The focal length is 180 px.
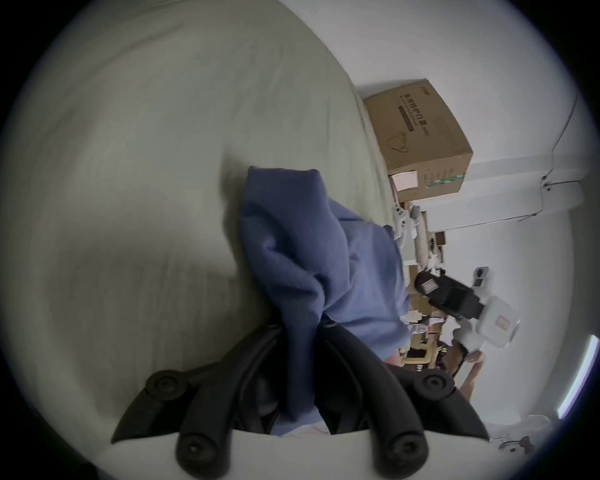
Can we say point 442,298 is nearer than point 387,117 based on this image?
Yes

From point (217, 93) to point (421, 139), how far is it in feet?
3.26

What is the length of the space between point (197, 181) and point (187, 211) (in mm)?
14

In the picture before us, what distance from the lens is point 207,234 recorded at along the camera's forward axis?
6.8 cm

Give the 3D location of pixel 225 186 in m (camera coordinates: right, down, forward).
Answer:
(-0.035, -0.026, 0.077)

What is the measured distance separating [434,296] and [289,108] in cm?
29.9

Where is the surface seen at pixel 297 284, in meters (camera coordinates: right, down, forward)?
(-0.002, 0.022, 0.085)

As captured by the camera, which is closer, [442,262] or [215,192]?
[215,192]

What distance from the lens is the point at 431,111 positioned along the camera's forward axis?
62.2cm

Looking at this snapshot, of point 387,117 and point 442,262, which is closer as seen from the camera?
point 387,117

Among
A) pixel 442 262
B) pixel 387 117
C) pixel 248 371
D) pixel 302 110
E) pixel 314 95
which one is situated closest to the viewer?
pixel 248 371

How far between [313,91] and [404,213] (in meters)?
0.63

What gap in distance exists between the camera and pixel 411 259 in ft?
2.62

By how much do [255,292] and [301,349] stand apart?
37mm

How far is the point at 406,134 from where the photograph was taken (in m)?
0.72

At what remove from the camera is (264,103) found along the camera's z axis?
104mm

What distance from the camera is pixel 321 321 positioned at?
0.09 m

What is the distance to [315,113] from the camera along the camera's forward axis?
0.573 feet

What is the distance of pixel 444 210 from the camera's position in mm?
2050

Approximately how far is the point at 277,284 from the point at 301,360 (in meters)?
0.04

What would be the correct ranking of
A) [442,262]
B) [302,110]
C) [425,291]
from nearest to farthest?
1. [302,110]
2. [425,291]
3. [442,262]

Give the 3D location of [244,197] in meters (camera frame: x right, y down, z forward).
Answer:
(-0.028, -0.022, 0.084)

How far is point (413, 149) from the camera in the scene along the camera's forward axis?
69.7 centimetres
